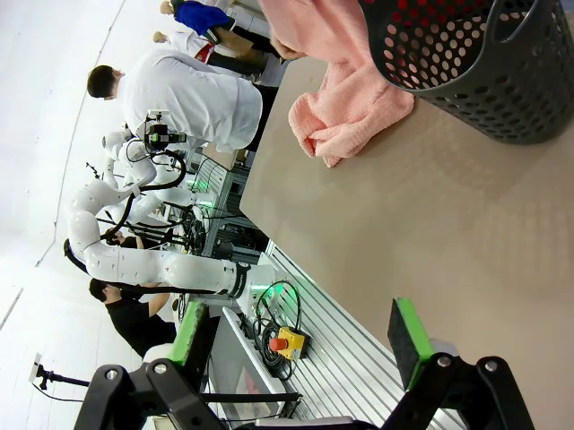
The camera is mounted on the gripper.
- Does the spot at <269, 268> or the spot at <302, 107> sit farther from the camera?
- the spot at <269, 268>
- Does the spot at <52, 339> or the spot at <401, 77> sit farther from the camera?
- the spot at <52, 339>
- Does the spot at <273, 332> or the spot at <439, 360> sit farther from the camera?
- the spot at <273, 332>
- So how far away from us is the spot at <187, 258> in this picture?
- about 39.3 inches
